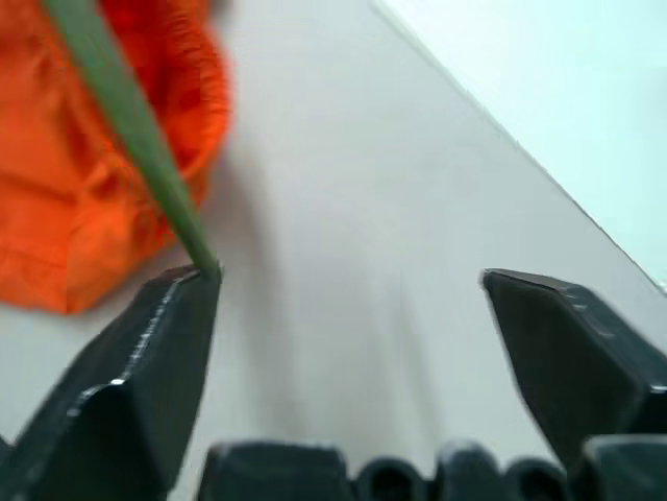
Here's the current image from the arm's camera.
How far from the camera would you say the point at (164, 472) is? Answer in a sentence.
The camera sees the point at (164, 472) at a depth of 6.4cm.
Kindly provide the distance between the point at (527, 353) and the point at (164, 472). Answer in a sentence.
The Euclidean distance from the point at (527, 353) to the point at (164, 472) measures 7.0cm.
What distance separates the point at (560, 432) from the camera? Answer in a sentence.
Looking through the camera, the point at (560, 432) is about 7.2cm away.
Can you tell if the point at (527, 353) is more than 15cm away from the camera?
Nope.
